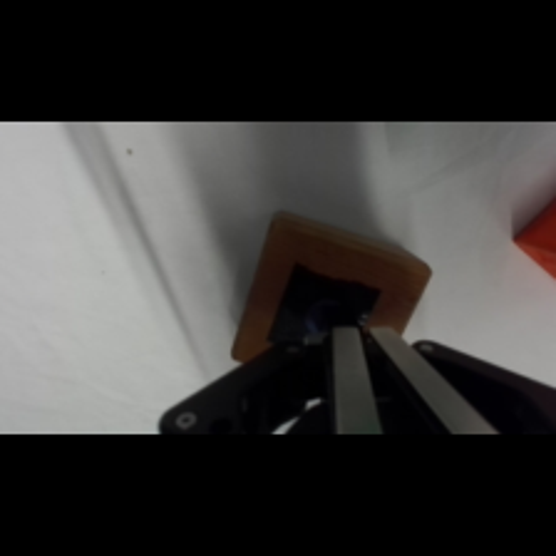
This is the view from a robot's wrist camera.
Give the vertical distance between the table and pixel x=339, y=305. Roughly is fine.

Its height is 38 mm.

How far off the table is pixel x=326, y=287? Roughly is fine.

It's 38 mm up.

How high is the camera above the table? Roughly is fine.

It's 191 mm up.

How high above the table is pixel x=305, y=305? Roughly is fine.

It's 38 mm up.

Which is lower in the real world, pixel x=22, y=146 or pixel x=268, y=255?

It's pixel x=22, y=146.

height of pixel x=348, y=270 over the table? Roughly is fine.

It's 37 mm up.

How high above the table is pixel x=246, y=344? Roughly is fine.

Its height is 38 mm.

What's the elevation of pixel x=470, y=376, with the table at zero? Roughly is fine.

Its height is 107 mm.

